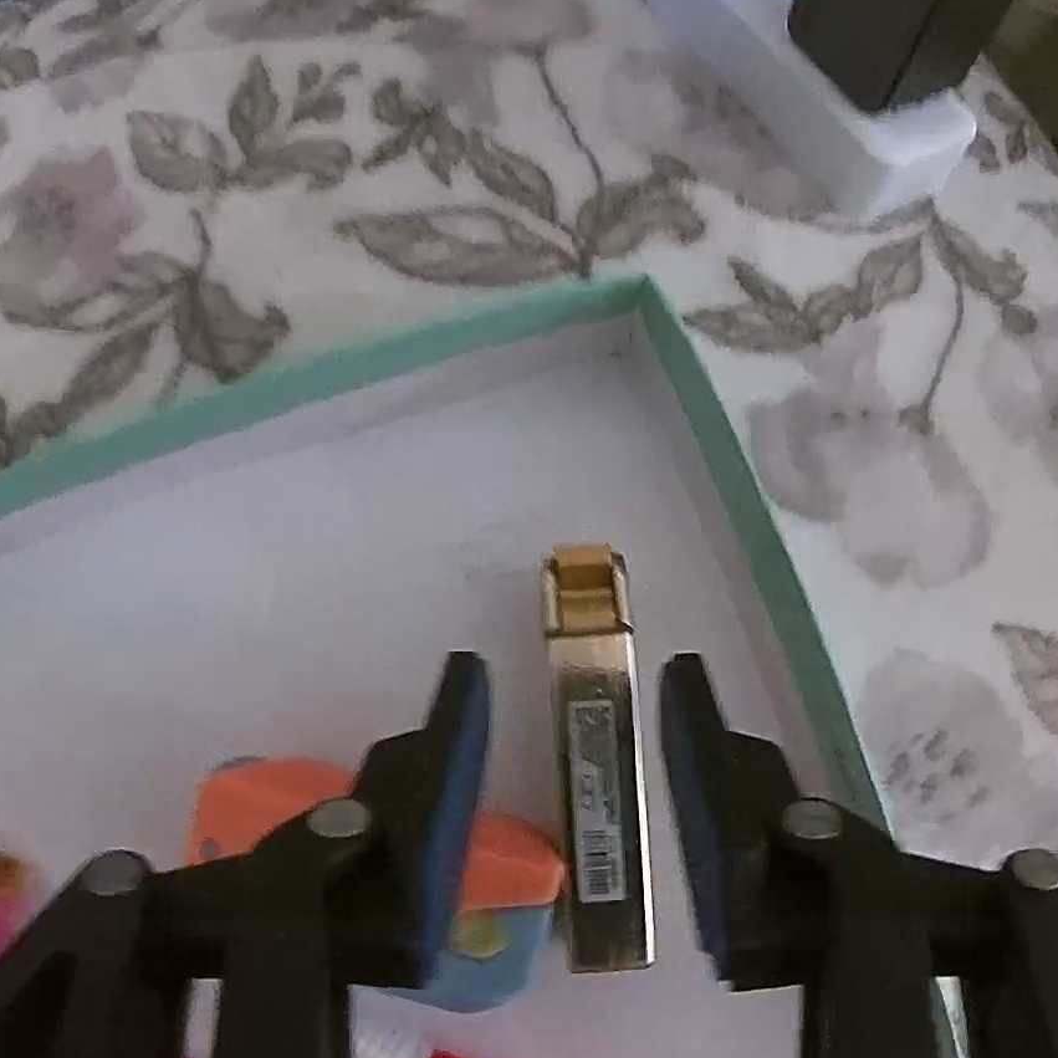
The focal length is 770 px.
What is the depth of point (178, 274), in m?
0.183
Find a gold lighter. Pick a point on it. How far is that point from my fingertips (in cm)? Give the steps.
Where the fingertips would meet: at (571, 684), depth ≈ 12.9 cm
Gold lighter: at (598, 767), depth ≈ 12.7 cm
Ahead = object depth - fingertip depth = 12.7 - 12.9 = -0.2 cm
Right of the fingertips ≈ 0.5 cm
Down from the fingertips ≈ 1.5 cm
Straight-line distance = √(ahead² + right² + down²) = √((-0.2)² + 0.5² + 1.5²) = 1.6 cm
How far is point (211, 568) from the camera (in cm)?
15.5
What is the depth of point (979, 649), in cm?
16.1
